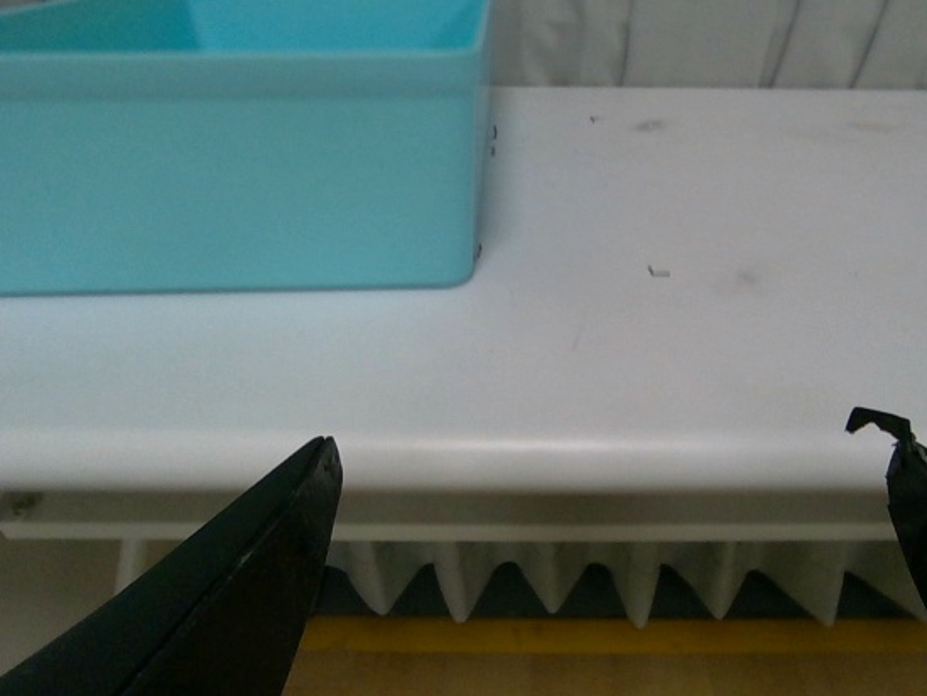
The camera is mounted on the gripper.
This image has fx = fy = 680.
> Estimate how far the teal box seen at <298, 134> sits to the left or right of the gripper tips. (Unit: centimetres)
Roughly 11.4cm to the left.
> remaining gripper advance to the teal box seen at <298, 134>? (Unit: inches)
8.4in ahead.
